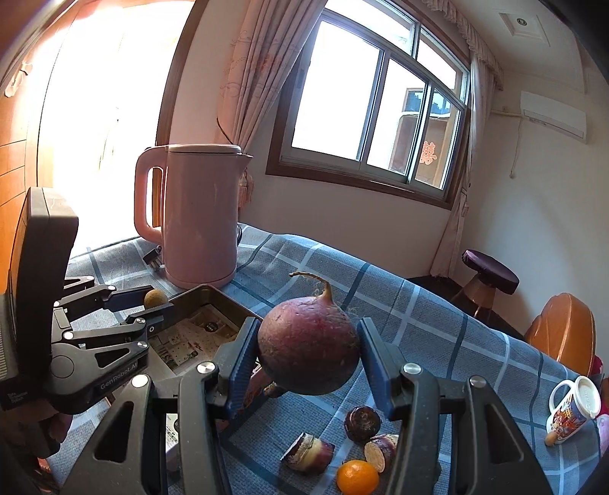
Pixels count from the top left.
the big round purple-red radish at <309, 345> distance from the spot at <242, 355>	0.028 m
distant one of the big round purple-red radish at <309, 345>, the spot at <359, 144>	The spot at <359, 144>
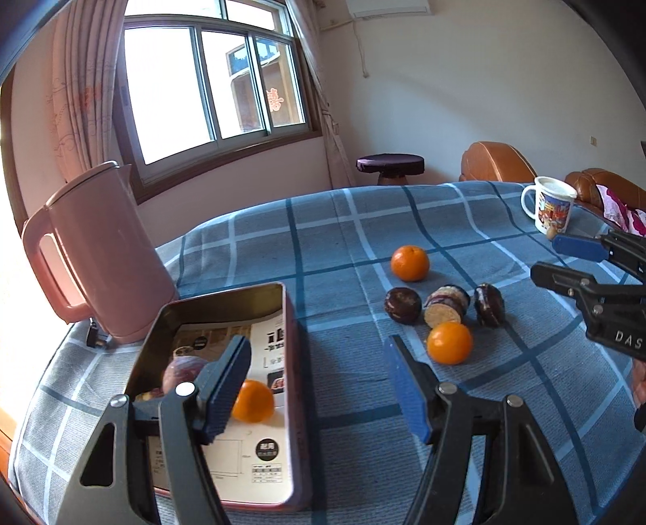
the spot at <271, 156> distance from the orange at <252, 402>	1.717 m
distant one of the counter at <343, 226>, the orange at <252, 402>	The counter
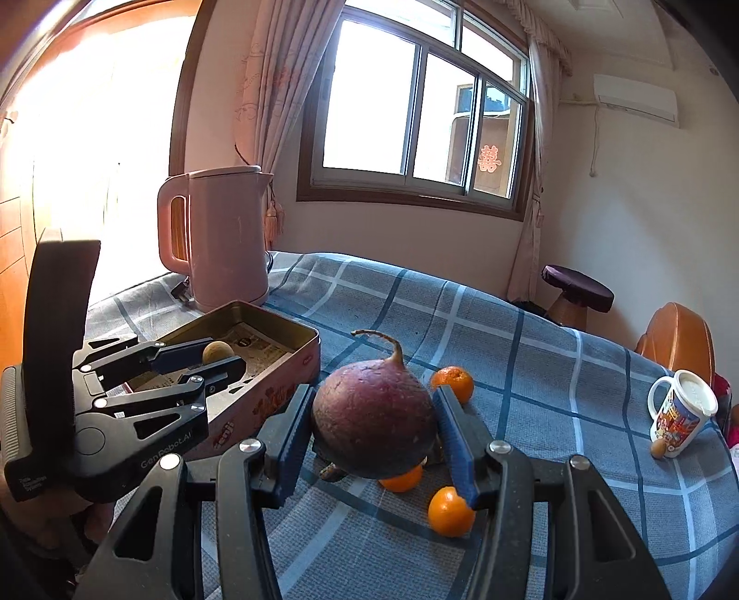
the spot at <429, 382> distance from the large purple radish at <374, 423>	0.250 m
distant one of the spot at <255, 102>, the large purple radish at <374, 423>	The spot at <255, 102>
